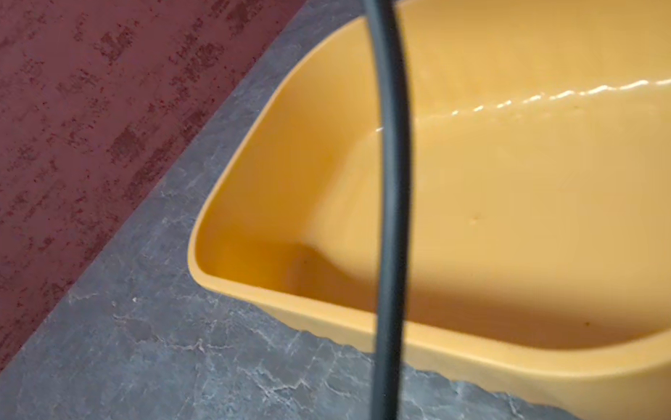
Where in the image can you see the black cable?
[393, 184]

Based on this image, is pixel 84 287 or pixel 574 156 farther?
pixel 84 287

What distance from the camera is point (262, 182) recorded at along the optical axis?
287mm

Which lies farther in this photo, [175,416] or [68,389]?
[68,389]

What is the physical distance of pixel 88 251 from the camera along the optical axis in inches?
23.72

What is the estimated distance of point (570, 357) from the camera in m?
0.100

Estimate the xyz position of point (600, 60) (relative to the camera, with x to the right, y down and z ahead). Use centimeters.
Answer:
(11.3, -5.9, 21.6)

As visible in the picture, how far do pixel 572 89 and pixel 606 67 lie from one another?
1.7 cm

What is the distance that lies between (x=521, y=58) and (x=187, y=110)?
1.558 feet

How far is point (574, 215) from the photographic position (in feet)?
0.641

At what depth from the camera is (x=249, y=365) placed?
0.272m

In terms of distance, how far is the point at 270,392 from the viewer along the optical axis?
0.248 metres

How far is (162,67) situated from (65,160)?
0.490ft

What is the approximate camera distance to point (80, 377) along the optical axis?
394mm

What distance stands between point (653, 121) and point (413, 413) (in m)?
0.144

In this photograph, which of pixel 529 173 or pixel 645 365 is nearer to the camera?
pixel 645 365

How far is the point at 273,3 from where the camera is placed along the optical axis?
64.8 centimetres

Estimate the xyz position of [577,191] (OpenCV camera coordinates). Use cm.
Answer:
(9.9, -0.6, 20.1)
